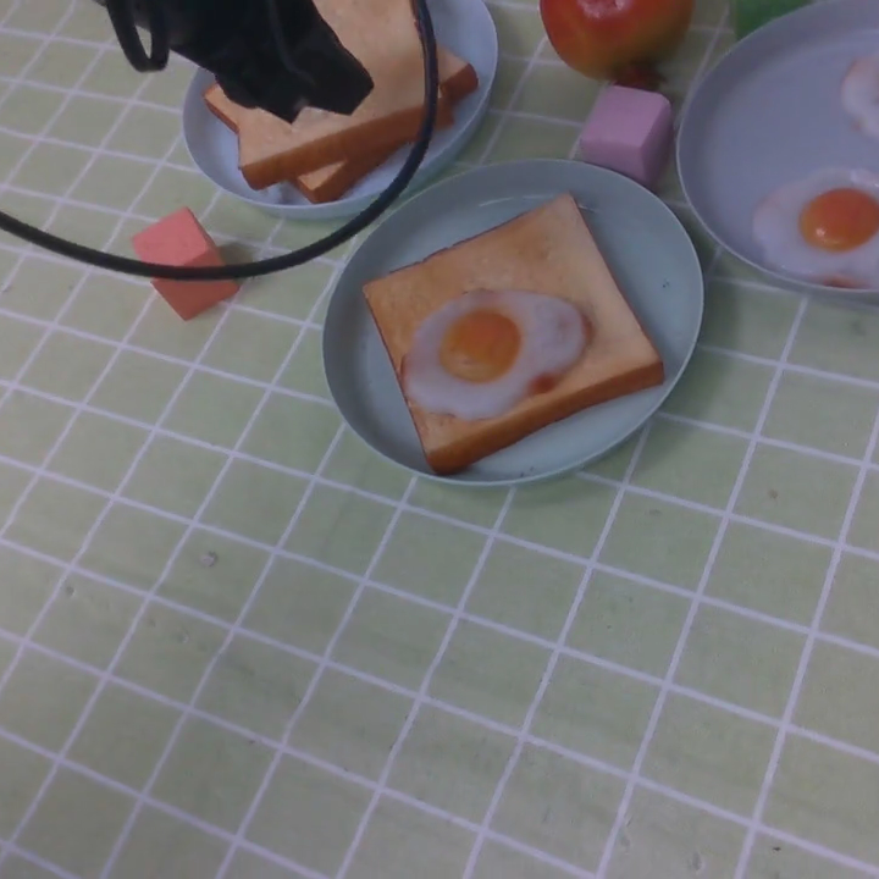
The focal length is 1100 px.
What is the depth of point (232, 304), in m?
0.595
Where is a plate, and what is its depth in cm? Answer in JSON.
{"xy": [476, 199], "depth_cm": 57.9}
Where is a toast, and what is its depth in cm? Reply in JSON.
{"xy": [536, 254], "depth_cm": 54.2}
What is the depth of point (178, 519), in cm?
53.6
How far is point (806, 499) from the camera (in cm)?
47.1
